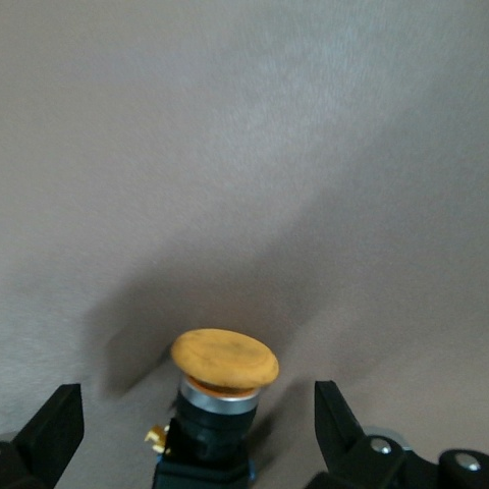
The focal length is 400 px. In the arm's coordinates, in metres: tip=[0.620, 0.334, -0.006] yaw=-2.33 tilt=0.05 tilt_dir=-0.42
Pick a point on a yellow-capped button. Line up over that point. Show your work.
Yellow-capped button: pixel (222, 382)
Where the gripper would land: (198, 389)
Gap right in the picture ~ 0.011 m
Gap up in the picture ~ 0.017 m
Picture right, in the arm's axes = (cos(yaw), sin(yaw)) = (cos(-2.33), sin(-2.33)) = (-0.688, -0.725)
Picture up, in the arm's axes = (-sin(yaw), cos(yaw)) = (0.725, -0.688)
Move = gap right * picture right + gap up * picture up = 0.011 * (-0.688, -0.725) + 0.017 * (0.725, -0.688) = (0.005, -0.020) m
New position = tip + move = (0.620, 0.334) + (0.005, -0.020) = (0.625, 0.314) m
Length of the move = sqrt(0.005**2 + (-0.020)**2) = 0.021 m
Lined up before moving (within 0.02 m)? 0.021 >= 0.02, so no
